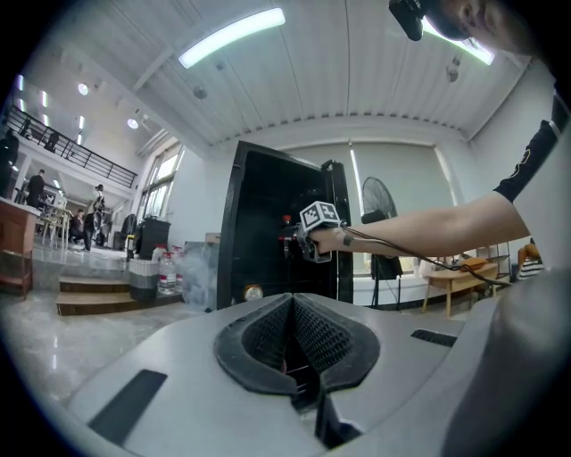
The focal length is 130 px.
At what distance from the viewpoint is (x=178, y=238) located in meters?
2.37

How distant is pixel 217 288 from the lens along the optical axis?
0.30 m

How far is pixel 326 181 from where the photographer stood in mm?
517

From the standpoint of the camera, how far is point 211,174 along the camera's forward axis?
2.46 metres

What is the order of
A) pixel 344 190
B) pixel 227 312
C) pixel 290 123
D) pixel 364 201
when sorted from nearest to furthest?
pixel 227 312 < pixel 344 190 < pixel 364 201 < pixel 290 123

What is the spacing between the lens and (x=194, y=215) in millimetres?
2355

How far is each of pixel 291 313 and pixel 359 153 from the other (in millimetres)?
2631

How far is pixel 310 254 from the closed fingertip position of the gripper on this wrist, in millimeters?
279

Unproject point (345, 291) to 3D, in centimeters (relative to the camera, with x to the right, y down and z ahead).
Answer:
(18.8, 20.9, 39.4)

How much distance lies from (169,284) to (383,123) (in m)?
4.09

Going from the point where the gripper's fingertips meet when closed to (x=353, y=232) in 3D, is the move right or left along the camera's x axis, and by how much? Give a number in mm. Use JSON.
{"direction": "right", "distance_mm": 156}

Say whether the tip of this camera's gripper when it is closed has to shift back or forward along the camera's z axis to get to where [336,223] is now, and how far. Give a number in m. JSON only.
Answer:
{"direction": "forward", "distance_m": 0.246}

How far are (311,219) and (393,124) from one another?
281.8 centimetres

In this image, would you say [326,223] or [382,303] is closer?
[326,223]

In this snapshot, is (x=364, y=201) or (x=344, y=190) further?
(x=364, y=201)

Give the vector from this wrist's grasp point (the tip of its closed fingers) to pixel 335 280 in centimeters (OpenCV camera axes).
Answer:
(15.2, 12.7, 31.4)

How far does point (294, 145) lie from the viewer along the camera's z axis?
7.002ft

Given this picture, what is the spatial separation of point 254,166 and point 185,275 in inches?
70.14

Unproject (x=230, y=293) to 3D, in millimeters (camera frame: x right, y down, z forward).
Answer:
(-145, 167, 307)

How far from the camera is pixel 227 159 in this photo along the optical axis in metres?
2.44

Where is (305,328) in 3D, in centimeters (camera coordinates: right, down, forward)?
(1.3, 7.5, 8.6)

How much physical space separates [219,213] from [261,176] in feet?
6.43

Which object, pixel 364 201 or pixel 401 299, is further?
pixel 364 201

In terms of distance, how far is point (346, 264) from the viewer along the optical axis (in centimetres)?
41.4

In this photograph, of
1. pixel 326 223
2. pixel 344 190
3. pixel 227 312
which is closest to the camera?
pixel 227 312

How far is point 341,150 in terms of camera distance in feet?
6.78

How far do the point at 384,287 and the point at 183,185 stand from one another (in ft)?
14.07
